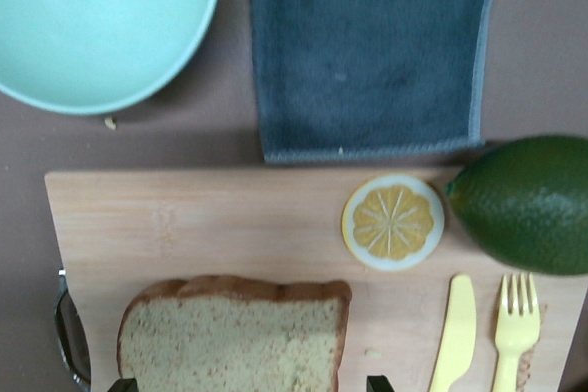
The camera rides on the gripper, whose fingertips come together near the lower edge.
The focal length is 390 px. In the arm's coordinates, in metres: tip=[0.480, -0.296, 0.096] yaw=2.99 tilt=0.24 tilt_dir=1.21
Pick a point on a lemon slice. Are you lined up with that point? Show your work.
Lemon slice: pixel (393, 215)
Spot straight below the gripper: (265, 302)
Offset right in the image ≈ 0.073 m
Offset up in the image ≈ 0.050 m
Image right, in the arm's axes = (cos(yaw), sin(yaw)) = (cos(2.99), sin(2.99)) = (-0.989, 0.151)
Image up, in the arm's axes = (-sin(yaw), cos(yaw)) = (-0.151, -0.989)
Move = offset right × image right + offset up × image up = 0.073 × (-0.989, 0.151) + 0.050 × (-0.151, -0.989) = (-0.080, -0.038) m
Target = tip + move = (0.480, -0.296) + (-0.080, -0.038) = (0.400, -0.334) m
Length of the move = √((-0.080)² + (-0.038)²) = 0.089 m
Lined up (within 0.02 m)? 0.089 ≥ 0.02, so no
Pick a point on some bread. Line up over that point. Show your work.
Bread: pixel (227, 354)
Spot straight below the gripper: (265, 302)
Offset right in the image ≈ -0.025 m
Offset up in the image ≈ -0.038 m
Image right, in the arm's axes = (cos(yaw), sin(yaw)) = (cos(2.99), sin(2.99)) = (-0.989, 0.151)
Image up, in the arm's axes = (-sin(yaw), cos(yaw)) = (-0.151, -0.989)
Move = offset right × image right + offset up × image up = -0.025 × (-0.989, 0.151) + (-0.038) × (-0.151, -0.989) = (0.030, 0.034) m
Target = tip + move = (0.480, -0.296) + (0.030, 0.034) = (0.510, -0.262) m
Length of the move = √(0.030² + 0.034²) = 0.045 m
Already lined up (within 0.02 m)? 0.045 ≥ 0.02, so no
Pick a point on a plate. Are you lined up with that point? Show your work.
Plate: pixel (80, 57)
Spot straight below the gripper: (265, 302)
Offset right in the image ≈ -0.091 m
Offset up in the image ≈ 0.134 m
Image right, in the arm's axes = (cos(yaw), sin(yaw)) = (cos(2.99), sin(2.99)) = (-0.989, 0.151)
Image up, in the arm's axes = (-sin(yaw), cos(yaw)) = (-0.151, -0.989)
Move = offset right × image right + offset up × image up = -0.091 × (-0.989, 0.151) + 0.134 × (-0.151, -0.989) = (0.070, -0.146) m
Target = tip + move = (0.480, -0.296) + (0.070, -0.146) = (0.550, -0.442) m
Length of the move = √(0.070² + (-0.146)²) = 0.162 m
Lined up (within 0.02 m)? 0.162 ≥ 0.02, so no
